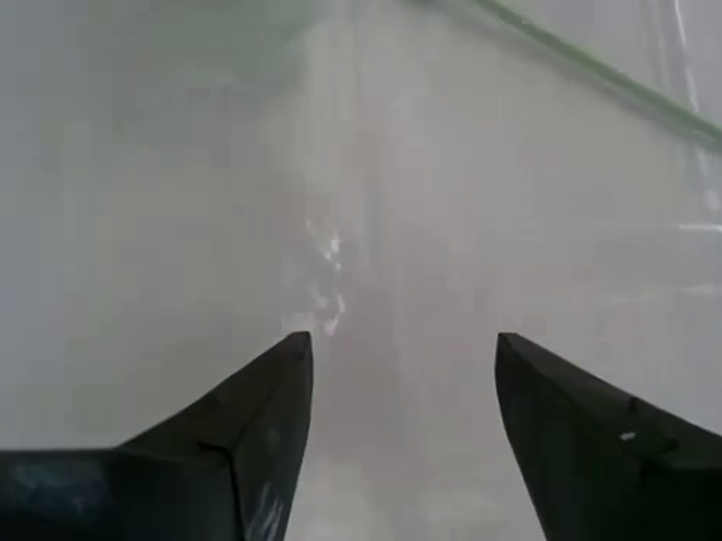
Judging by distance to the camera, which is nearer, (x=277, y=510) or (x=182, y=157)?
(x=277, y=510)

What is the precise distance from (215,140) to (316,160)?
3.6 centimetres

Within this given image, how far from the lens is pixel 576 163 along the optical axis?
0.211m

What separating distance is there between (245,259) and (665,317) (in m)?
0.181

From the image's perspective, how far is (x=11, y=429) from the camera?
0.456 feet

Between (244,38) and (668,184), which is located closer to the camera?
(244,38)

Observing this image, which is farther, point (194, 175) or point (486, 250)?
point (486, 250)

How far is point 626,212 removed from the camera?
21.6 centimetres

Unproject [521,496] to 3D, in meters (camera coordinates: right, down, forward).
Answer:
(0.060, 0.084, 0.181)

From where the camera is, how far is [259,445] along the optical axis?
0.068 meters

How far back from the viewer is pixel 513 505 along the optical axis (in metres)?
0.180

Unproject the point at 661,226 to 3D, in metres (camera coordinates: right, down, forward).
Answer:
(0.136, -0.020, 0.220)

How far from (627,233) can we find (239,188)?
166 mm

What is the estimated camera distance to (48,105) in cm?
15.4

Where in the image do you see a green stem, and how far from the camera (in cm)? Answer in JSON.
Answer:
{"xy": [655, 104], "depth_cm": 23.0}

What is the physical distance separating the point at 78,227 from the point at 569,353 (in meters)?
0.184

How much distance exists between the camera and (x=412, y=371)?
17.6 cm

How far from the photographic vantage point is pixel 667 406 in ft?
0.678
